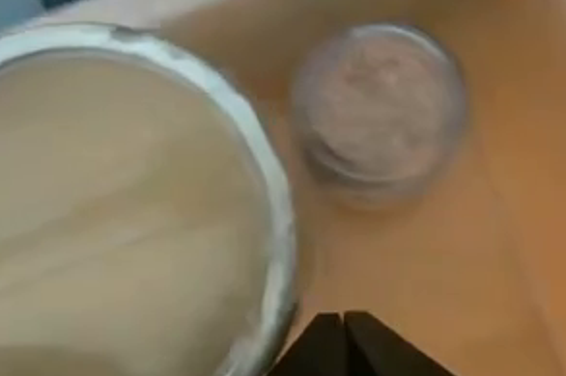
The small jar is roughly 4cm across.
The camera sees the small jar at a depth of 13cm.
